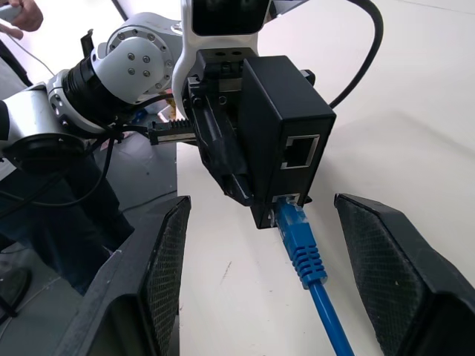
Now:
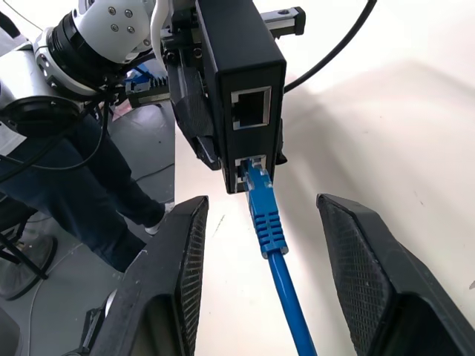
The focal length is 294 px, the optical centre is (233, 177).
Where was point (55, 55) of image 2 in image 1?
[69, 95]
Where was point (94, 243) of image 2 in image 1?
[76, 279]
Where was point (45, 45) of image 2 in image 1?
[60, 86]
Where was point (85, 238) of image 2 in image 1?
[67, 273]
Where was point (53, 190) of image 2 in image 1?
[37, 222]
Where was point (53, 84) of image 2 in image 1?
[64, 123]
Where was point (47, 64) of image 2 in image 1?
[60, 103]
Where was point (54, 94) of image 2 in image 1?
[63, 132]
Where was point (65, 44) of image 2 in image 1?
[81, 85]
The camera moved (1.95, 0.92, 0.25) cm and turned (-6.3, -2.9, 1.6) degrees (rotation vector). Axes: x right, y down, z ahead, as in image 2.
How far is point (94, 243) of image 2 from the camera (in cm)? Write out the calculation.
In image 1: (76, 279)
Lens distortion: small
With the camera's turn undone = (76, 279) rotated by (6.3, 2.9, -1.6) degrees = (101, 246)
Shift in x = 101 - 94 = 7 px, too small to triangulate
Depth ≈ 90.5 cm
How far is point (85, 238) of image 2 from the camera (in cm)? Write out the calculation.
In image 1: (67, 273)
Lens distortion: small
With the camera's turn undone = (67, 273) rotated by (6.3, 2.9, -1.6) degrees = (93, 240)
Shift in x = 93 - 85 = 8 px, too small to triangulate
Depth ≈ 88.2 cm
